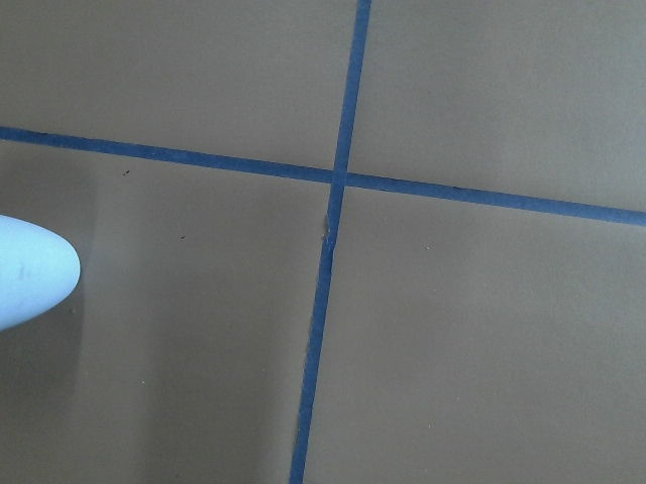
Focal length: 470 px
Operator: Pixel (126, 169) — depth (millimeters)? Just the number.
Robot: 351
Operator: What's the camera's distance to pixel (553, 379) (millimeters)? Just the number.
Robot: 342
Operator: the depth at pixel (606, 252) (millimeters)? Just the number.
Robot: 344
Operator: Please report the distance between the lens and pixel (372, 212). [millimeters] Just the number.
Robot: 347
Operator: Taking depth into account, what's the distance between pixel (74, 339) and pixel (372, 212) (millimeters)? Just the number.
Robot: 243
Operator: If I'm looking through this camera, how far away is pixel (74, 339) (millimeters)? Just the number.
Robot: 349
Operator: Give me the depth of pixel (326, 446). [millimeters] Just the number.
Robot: 343
